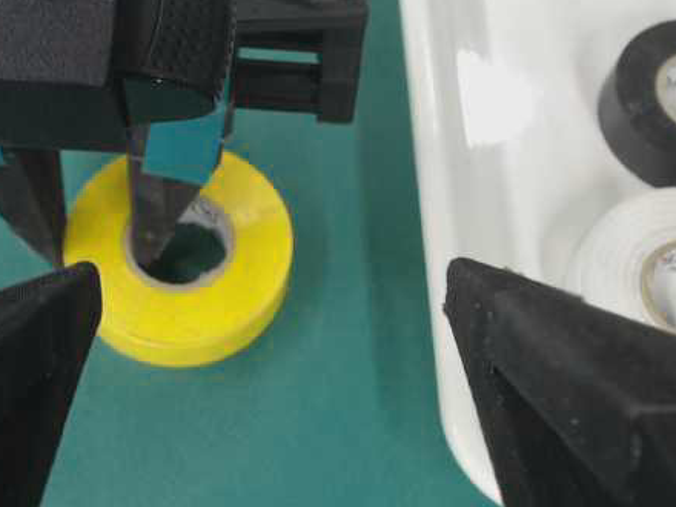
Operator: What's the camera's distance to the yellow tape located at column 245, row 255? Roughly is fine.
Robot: 303 mm
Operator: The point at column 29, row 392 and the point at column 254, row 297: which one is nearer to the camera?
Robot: The point at column 29, row 392
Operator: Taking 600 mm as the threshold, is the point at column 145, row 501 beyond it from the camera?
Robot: No
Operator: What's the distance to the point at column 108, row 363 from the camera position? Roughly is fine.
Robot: 310 mm
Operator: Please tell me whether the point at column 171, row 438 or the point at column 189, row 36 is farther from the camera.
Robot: The point at column 171, row 438
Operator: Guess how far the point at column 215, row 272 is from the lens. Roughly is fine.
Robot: 300 mm
